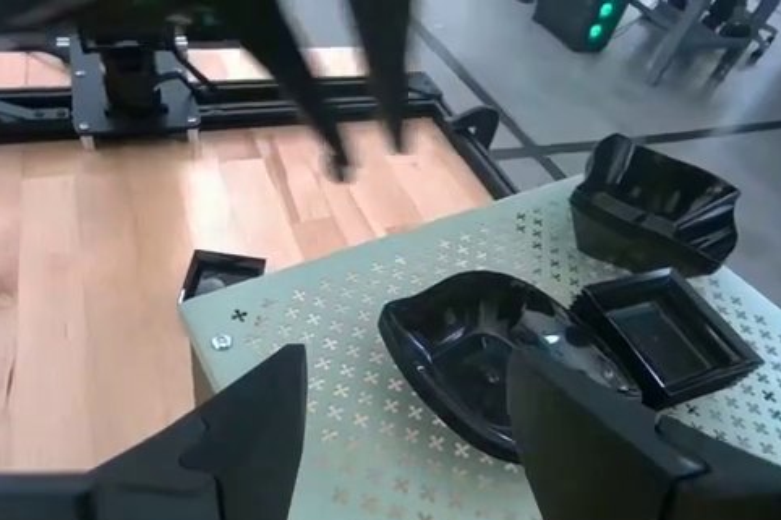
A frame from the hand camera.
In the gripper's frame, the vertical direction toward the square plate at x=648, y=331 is down.
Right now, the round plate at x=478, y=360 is 136 millimeters from the gripper tips.
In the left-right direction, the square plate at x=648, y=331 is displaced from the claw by 136 millimeters to the right.
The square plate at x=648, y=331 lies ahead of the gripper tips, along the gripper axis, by 141 millimeters.
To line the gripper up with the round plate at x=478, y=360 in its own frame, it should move 45 millimeters to the right and 58 millimeters down.
